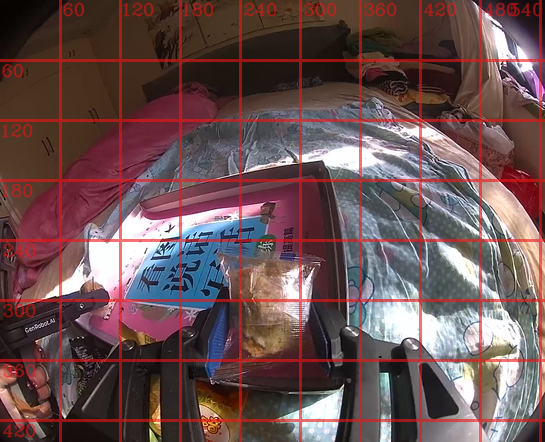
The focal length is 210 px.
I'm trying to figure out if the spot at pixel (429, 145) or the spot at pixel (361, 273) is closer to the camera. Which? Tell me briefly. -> The spot at pixel (361, 273) is the nearer one.
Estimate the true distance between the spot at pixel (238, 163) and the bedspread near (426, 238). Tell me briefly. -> The distance is about 324 millimetres.
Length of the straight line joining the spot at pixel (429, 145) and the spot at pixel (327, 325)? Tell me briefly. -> Best guess: 395 millimetres.
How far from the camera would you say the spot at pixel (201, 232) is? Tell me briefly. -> I'd say 240 millimetres.
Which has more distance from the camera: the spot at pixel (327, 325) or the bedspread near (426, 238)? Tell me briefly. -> The bedspread near (426, 238) is further away.
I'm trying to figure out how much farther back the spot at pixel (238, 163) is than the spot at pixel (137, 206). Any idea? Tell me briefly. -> The gap is 66 millimetres.
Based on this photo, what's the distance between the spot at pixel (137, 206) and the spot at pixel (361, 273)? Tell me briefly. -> 340 millimetres
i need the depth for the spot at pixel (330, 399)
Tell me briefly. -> Somewhere near 98 millimetres.
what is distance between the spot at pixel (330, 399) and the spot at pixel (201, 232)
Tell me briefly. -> roughly 215 millimetres
